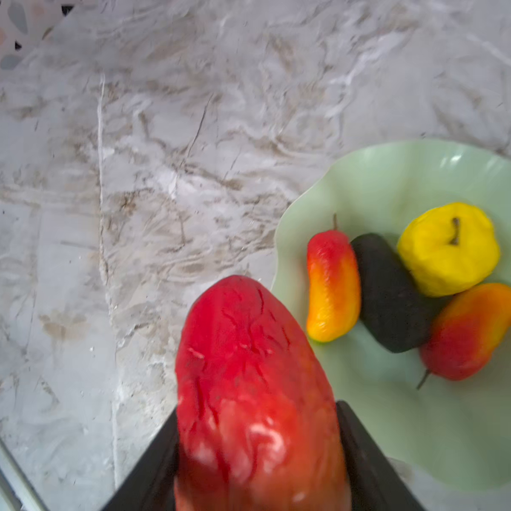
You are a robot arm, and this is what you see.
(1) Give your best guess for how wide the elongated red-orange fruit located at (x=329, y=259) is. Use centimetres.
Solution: Approximately 3.7 centimetres
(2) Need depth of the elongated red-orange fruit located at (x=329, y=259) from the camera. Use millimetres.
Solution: Approximately 213 millimetres
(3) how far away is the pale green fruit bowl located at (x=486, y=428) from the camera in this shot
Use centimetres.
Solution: Approximately 18.6 centimetres
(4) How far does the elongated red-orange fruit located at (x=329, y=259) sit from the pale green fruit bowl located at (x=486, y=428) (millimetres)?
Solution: Approximately 142 millimetres
